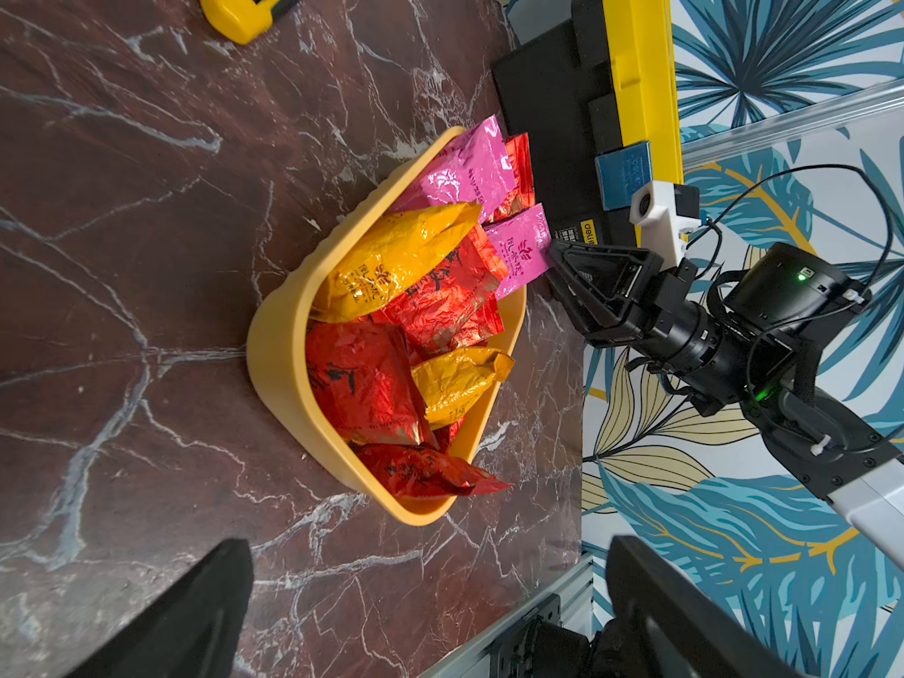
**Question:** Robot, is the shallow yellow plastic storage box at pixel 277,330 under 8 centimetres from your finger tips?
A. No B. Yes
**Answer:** A. No

